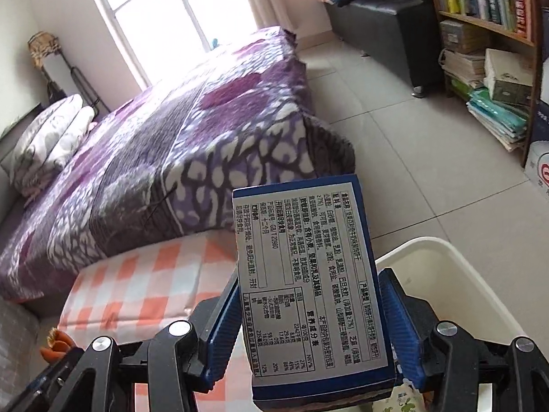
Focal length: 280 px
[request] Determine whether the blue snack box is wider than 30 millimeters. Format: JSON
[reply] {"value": true}
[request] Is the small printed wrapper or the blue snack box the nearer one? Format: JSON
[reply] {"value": "blue snack box"}
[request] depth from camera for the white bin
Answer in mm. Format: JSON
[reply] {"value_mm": 268}
